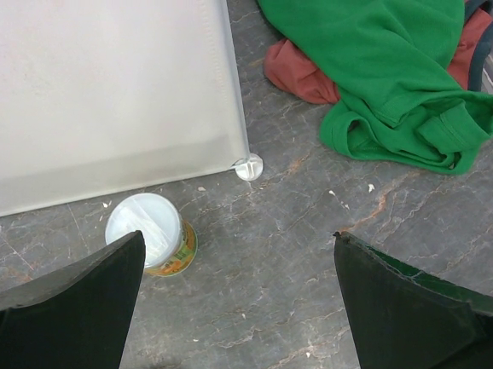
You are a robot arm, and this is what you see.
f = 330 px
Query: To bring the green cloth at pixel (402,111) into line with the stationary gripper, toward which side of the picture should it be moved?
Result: Left
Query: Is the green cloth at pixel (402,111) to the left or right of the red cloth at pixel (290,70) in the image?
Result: Right
